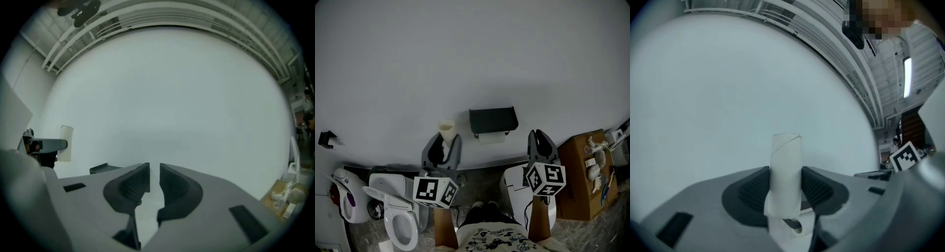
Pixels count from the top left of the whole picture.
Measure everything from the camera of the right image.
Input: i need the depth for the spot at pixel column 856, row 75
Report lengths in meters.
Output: Roughly 1.069 meters from the viewpoint.
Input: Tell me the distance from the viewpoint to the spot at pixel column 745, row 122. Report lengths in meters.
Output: Around 0.224 meters.
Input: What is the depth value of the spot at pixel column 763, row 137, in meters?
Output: I'd estimate 0.235 meters.
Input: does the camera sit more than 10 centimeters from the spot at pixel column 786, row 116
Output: Yes
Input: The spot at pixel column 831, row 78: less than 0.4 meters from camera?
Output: No
